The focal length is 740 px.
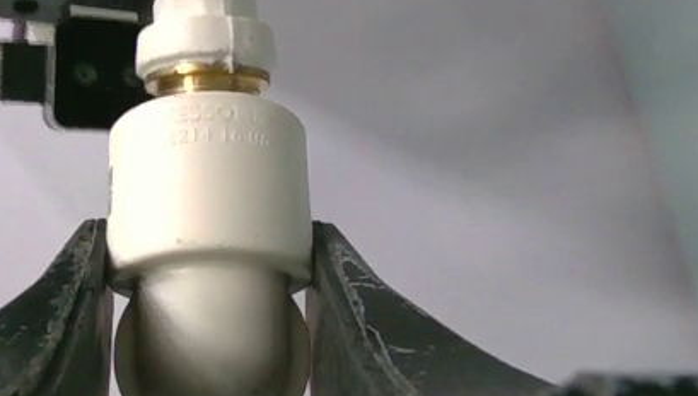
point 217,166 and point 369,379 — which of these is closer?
point 369,379

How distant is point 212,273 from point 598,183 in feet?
2.346

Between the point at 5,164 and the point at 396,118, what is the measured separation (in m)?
0.421

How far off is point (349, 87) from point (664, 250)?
346 millimetres

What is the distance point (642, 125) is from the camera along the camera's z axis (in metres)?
0.787

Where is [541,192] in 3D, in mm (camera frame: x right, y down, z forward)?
(188, -8, 773)

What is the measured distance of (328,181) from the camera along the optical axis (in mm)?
759

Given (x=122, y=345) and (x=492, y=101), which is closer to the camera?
(x=122, y=345)

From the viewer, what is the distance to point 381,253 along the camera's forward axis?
72.2 cm

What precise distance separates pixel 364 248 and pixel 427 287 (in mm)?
73

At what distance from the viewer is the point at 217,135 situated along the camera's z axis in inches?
4.86

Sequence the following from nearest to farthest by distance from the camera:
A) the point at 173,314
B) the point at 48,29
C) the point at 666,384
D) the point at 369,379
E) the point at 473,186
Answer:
the point at 666,384 < the point at 369,379 < the point at 173,314 < the point at 48,29 < the point at 473,186

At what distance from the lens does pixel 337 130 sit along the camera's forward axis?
2.516 feet

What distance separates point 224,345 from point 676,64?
0.681 meters

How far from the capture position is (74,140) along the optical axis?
0.756 m

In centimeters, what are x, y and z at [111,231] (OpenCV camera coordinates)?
(-4.1, 0.6, 12.2)

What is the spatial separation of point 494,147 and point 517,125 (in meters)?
0.034

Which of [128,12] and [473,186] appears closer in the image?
[128,12]

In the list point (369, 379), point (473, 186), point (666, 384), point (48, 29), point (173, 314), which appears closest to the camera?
point (666, 384)

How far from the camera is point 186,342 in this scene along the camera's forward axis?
0.112 m

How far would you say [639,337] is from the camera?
0.760 metres

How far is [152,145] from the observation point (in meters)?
0.123

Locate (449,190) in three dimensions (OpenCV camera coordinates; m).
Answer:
(0.098, -0.009, 0.767)
